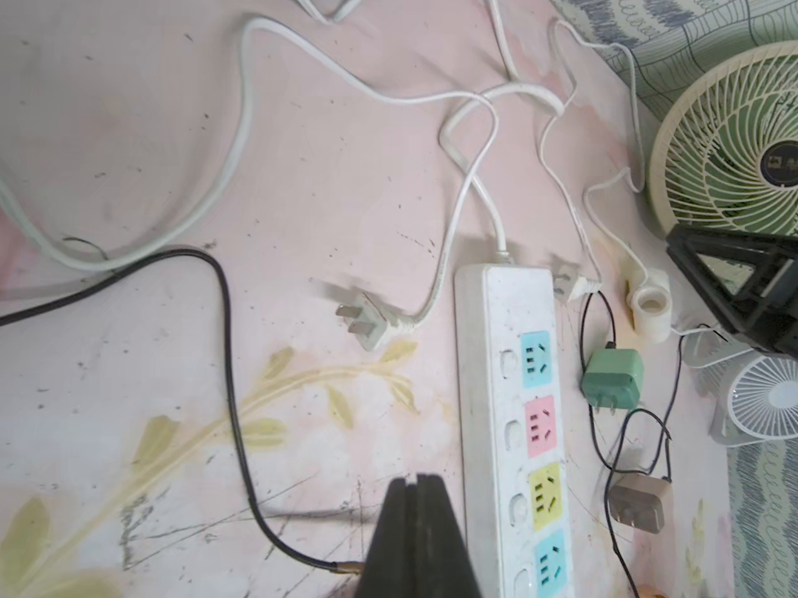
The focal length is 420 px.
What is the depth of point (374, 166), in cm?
25.6
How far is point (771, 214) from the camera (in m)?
0.44
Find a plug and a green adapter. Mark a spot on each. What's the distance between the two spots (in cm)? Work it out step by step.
Plug: at (374, 322), depth: about 24.2 cm
Green adapter: at (613, 375), depth: about 36.4 cm
Gap in the image plane: about 20.2 cm
Depth gap = 36.4 - 24.2 = 12.2 cm
Total distance = sqrt(gap in the image plane^2 + depth gap^2) = sqrt(20.2^2 + 12.2^2) = 23.6 cm
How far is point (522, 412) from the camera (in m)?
0.28
